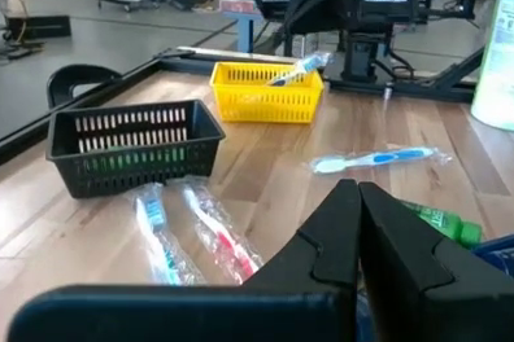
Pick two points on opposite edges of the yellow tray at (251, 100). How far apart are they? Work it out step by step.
Physical span ≈ 14.2 cm
Opposite edges: (214, 91), (320, 94)
Apparent span = sqrt((320 - 214)^2 + (94 - 91)^2) = 106 px
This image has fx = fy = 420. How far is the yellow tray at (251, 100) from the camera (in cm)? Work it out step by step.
Depth = focal length * physical span / apparent span = 420 * 14.2 / 106 = 56.3 cm
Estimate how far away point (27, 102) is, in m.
2.845
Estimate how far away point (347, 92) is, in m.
0.747
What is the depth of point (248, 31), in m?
1.798
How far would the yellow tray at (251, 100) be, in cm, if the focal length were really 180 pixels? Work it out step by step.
Depth = focal length * physical span / apparent span = 180 * 14.2 / 106 = 24.1 cm
